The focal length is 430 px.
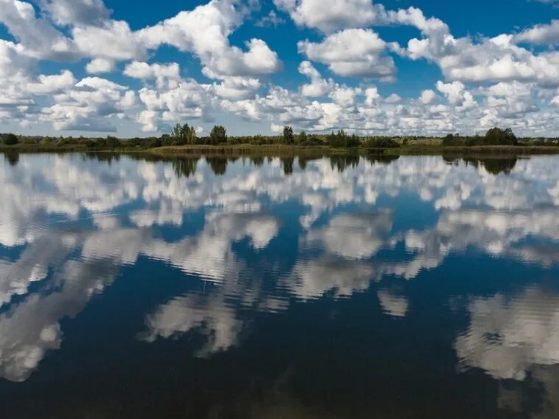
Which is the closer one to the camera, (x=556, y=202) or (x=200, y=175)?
(x=556, y=202)

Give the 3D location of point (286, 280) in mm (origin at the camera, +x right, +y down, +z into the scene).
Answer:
(260, 2275, 13951)

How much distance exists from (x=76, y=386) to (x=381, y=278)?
8922mm

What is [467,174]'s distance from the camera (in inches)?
2043

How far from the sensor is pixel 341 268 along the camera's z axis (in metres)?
15.0

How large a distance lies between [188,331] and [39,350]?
3100 millimetres

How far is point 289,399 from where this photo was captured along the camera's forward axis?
25.6 ft

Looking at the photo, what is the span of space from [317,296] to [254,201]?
1894cm

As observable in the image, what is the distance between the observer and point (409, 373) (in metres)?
8.38

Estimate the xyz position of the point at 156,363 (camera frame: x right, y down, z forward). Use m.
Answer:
(-2.47, 3.13, 9.22)

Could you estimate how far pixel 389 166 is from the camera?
226 ft

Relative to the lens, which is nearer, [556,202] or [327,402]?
[327,402]

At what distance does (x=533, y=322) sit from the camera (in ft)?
34.2

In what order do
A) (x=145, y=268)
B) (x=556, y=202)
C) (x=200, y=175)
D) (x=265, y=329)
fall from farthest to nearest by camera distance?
(x=200, y=175) → (x=556, y=202) → (x=145, y=268) → (x=265, y=329)

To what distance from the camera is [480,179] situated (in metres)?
45.3

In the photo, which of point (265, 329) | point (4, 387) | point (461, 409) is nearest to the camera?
point (461, 409)

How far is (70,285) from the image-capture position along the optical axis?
46.8ft

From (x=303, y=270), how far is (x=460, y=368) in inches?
280

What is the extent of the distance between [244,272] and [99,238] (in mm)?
8823

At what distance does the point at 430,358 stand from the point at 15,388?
7994mm

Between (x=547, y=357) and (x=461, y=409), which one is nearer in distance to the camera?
(x=461, y=409)

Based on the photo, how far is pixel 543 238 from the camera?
18.6m

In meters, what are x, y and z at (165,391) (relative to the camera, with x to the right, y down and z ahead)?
(-2.02, 3.30, 8.21)
